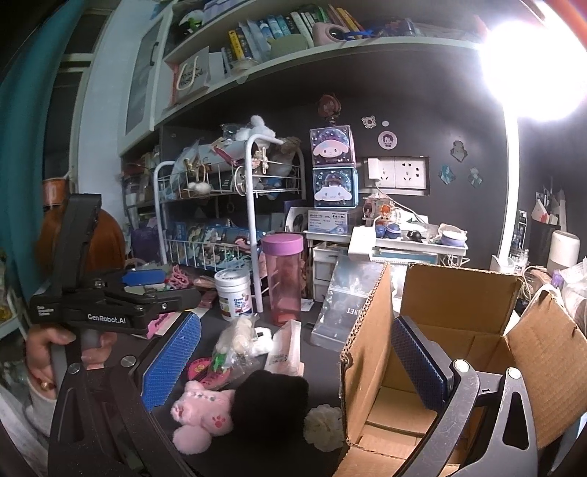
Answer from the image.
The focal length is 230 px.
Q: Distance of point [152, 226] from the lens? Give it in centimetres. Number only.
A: 69.8
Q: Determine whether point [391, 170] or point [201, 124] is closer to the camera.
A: point [391, 170]
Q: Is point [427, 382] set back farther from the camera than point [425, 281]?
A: Nope
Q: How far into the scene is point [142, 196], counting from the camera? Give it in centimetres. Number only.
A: 74.2
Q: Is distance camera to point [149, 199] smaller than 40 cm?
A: Nope
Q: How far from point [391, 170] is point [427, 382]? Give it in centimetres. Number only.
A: 57.3
